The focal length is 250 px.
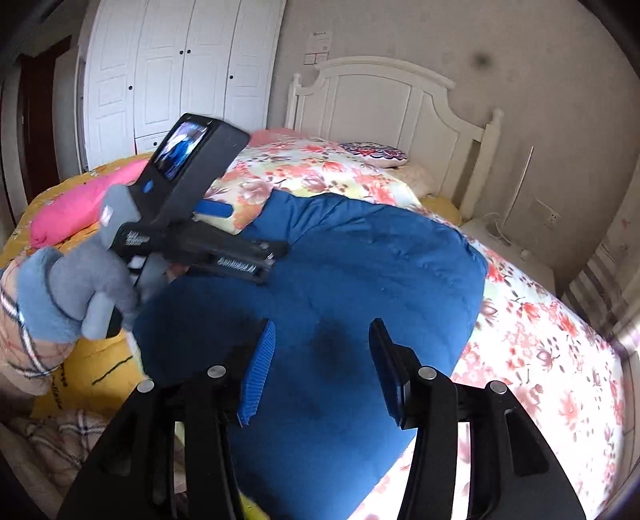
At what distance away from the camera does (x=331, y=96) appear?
4.616 ft

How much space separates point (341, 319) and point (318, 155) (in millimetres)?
547

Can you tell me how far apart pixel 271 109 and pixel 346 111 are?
959 millimetres

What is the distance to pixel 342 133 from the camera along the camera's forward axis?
1.472m

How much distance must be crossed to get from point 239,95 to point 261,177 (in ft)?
6.252

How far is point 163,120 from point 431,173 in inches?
77.11

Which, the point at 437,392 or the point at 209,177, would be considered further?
the point at 209,177

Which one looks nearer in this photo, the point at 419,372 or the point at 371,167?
the point at 419,372

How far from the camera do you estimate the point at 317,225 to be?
273mm

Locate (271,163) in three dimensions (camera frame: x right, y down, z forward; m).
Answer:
(-0.115, -0.231, 0.522)

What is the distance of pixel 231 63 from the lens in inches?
57.76

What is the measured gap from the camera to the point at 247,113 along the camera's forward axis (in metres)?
1.872

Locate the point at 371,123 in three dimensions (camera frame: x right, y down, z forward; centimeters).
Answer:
(29.3, -84.3, 128.5)

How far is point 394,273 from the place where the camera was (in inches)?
7.99

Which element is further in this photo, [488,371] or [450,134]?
[450,134]

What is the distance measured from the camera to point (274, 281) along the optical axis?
190 mm

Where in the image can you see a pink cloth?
[76,204]

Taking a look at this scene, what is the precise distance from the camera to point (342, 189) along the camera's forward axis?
517 mm
